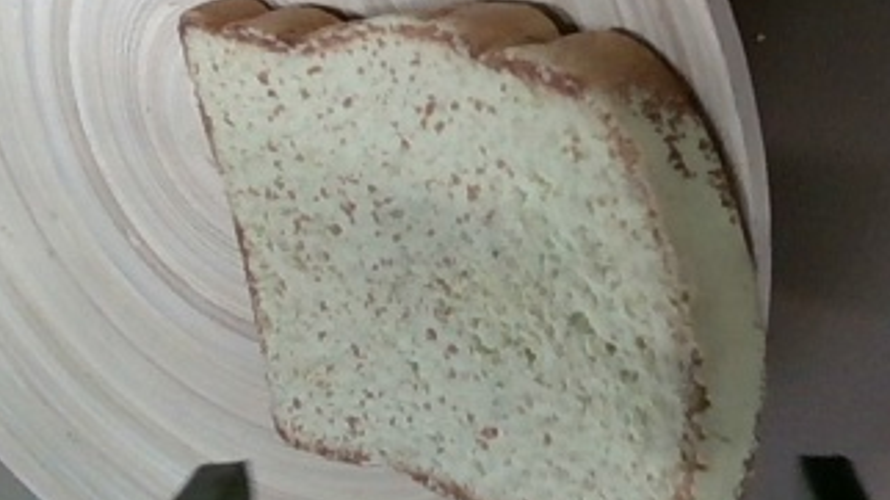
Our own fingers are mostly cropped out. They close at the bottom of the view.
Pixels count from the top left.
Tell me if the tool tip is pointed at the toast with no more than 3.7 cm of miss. yes
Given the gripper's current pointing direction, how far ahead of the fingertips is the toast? ~4.9 cm
